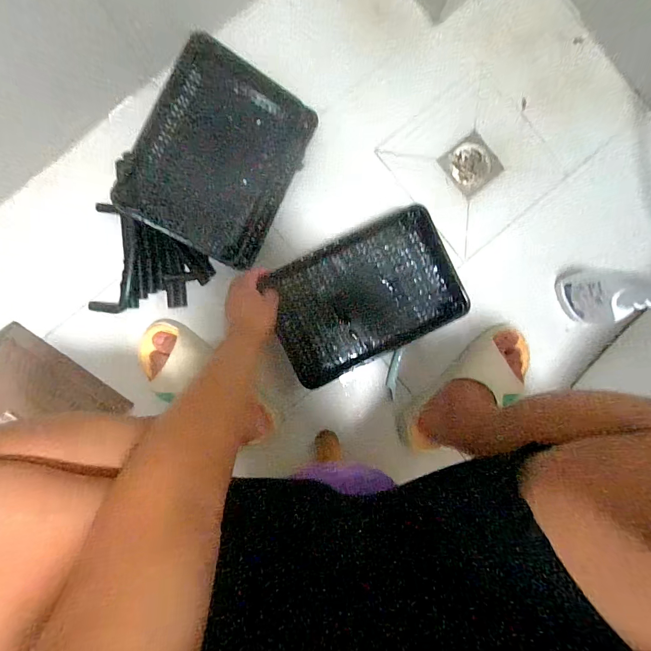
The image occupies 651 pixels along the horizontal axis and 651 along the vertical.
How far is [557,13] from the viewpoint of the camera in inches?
26.98

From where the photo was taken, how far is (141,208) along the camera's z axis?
58.9 cm

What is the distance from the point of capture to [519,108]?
717 mm

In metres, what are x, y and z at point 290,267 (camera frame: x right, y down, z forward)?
(-0.064, -0.105, 0.651)

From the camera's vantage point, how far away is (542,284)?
765 millimetres

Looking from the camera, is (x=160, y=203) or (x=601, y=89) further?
(x=601, y=89)

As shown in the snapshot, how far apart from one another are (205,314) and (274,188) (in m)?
0.269

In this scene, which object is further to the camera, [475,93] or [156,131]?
[475,93]

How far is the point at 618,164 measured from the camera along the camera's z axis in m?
0.739

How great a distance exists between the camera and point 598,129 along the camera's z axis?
28.57 inches

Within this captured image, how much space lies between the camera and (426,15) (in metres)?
0.687

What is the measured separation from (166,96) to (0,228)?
0.405m

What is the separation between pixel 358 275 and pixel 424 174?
0.265 metres

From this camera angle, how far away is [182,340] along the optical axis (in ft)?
2.168

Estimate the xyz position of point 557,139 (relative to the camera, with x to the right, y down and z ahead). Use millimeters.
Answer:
(460, -369, 720)

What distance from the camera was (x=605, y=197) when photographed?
0.690m

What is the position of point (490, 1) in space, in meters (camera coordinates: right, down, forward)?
(0.307, -0.604, 0.675)

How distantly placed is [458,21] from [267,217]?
0.518m

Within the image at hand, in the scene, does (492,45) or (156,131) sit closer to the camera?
(156,131)

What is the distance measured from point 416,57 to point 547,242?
1.469 ft

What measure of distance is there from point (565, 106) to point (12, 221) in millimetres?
1076
